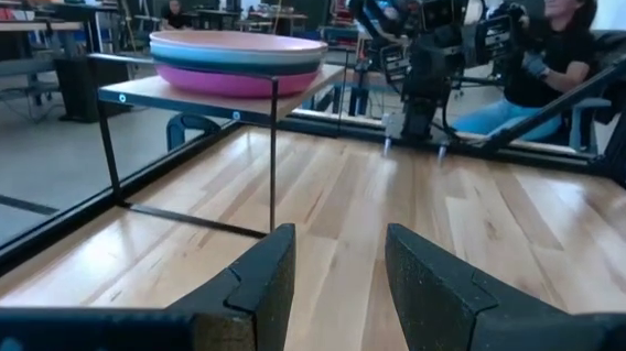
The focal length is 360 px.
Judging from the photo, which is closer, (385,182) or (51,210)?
(385,182)

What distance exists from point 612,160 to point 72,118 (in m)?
4.055

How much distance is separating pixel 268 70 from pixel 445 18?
318 mm

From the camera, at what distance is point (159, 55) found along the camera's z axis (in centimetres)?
35.2

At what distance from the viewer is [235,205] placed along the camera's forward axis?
46.8 cm

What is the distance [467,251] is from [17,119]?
4.156 meters

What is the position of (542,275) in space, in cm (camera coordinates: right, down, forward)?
(24.6, 10.7, 37.7)

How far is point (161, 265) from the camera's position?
346mm

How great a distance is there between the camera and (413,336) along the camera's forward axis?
0.084m

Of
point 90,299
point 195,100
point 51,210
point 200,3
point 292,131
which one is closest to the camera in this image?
point 90,299

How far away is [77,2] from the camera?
4121mm

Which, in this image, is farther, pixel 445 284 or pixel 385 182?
pixel 385 182

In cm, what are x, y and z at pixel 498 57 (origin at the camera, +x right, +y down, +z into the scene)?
(26.9, -17.1, 51.5)

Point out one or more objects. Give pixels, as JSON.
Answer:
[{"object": "person", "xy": [541, 43]}]

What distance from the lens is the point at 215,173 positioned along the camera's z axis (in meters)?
0.554

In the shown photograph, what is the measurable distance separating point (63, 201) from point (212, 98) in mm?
2138

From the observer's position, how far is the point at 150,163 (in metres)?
0.521

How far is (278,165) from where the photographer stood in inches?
23.64
